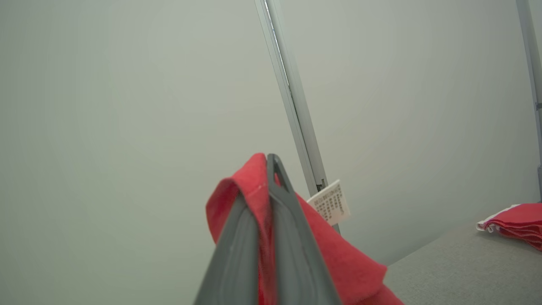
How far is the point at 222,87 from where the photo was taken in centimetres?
57.2

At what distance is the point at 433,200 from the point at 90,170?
109.7 cm

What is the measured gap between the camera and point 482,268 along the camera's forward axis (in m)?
0.34

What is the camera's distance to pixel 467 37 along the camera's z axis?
0.75 meters

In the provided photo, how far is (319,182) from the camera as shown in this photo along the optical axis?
655mm

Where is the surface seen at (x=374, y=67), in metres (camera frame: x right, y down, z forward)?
(0.343, -0.265, 0.673)

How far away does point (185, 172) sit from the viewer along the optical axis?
56.0 centimetres

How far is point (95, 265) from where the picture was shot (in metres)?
0.52

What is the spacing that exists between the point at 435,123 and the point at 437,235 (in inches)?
16.66

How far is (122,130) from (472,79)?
1204 millimetres

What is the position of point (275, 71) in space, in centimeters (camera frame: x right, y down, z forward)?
(1.4, -22.4, 60.6)

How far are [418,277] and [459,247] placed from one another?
4.92 inches

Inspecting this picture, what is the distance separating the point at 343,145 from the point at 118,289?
2.501ft

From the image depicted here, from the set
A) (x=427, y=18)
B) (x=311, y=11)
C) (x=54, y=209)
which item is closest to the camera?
(x=54, y=209)

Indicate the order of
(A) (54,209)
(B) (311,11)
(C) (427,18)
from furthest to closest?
(C) (427,18)
(B) (311,11)
(A) (54,209)

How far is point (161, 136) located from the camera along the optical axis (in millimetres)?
543

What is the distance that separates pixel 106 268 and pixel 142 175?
0.26 metres

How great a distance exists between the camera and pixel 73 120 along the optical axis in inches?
19.41

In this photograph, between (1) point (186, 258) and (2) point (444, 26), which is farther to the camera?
(2) point (444, 26)

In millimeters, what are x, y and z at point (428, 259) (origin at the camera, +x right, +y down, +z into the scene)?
(325, 232, 413)

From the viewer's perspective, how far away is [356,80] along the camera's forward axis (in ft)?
2.17
